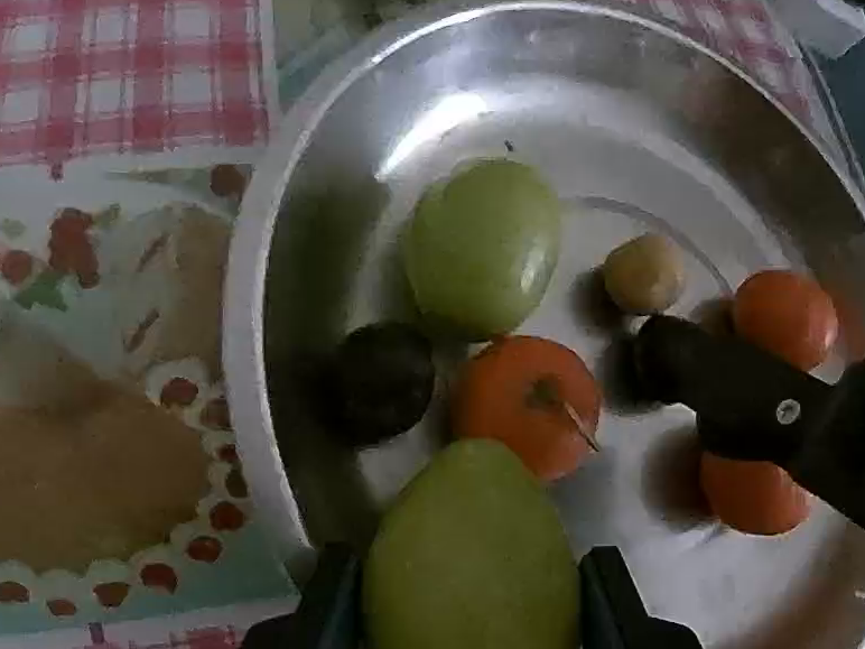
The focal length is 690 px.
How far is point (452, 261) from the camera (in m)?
0.159
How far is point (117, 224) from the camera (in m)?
0.162
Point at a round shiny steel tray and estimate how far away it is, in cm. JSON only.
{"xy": [640, 124], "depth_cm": 22.5}
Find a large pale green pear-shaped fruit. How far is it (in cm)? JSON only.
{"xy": [472, 600], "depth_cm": 9.9}
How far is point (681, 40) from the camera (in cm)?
20.9
